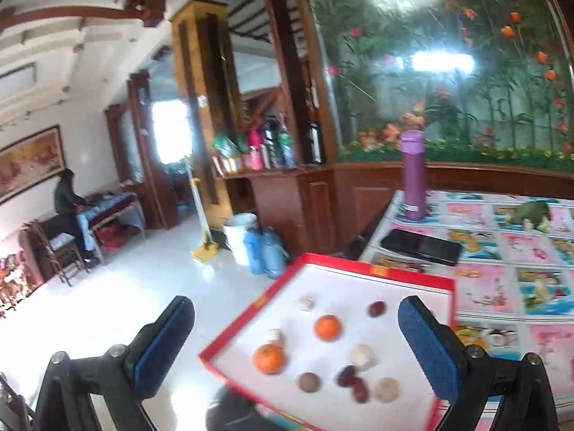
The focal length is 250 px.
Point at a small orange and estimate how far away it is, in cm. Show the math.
Location: (326, 327)
Endpoints: (313, 328), (342, 328)
Apparent span = 342 - 313 = 29 px
Actual span: about 3.5 cm
Depth = focal length * actual span / apparent span = 250 * 3.5 / 29 = 30.2 cm
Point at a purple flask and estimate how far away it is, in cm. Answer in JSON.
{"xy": [413, 149], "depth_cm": 52.2}
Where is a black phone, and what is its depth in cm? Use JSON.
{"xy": [402, 241], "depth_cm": 47.4}
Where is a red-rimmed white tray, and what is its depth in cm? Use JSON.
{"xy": [342, 287], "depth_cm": 38.3}
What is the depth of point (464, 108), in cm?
105.6
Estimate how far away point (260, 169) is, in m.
1.875
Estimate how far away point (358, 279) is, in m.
0.397
